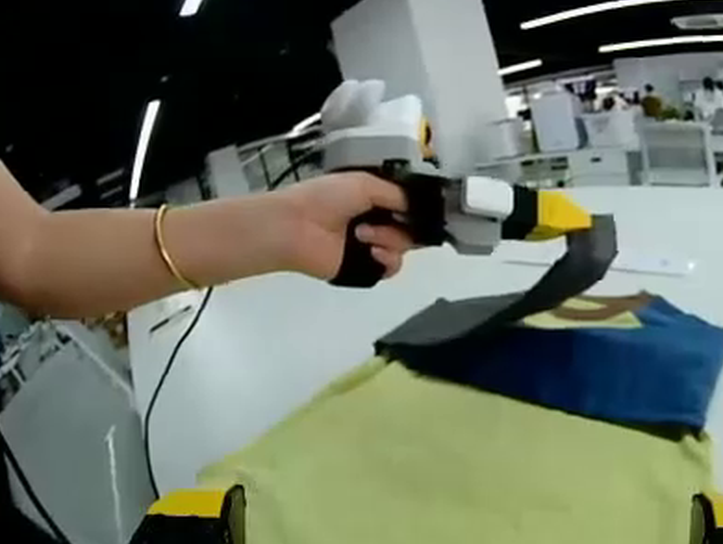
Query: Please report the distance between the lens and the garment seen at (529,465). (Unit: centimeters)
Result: 21.2 cm
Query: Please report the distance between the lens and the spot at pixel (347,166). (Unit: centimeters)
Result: 24.5 cm
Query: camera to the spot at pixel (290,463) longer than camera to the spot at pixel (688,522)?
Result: yep
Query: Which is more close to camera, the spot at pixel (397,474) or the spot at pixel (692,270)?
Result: the spot at pixel (397,474)
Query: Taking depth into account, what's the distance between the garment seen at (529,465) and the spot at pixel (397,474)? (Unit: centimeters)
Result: 9.3 cm
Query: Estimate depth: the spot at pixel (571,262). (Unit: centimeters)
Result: 23.7 cm
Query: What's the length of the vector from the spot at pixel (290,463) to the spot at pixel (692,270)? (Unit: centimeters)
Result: 50.1 cm
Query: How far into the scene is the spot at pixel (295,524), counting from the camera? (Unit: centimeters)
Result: 23.7 cm
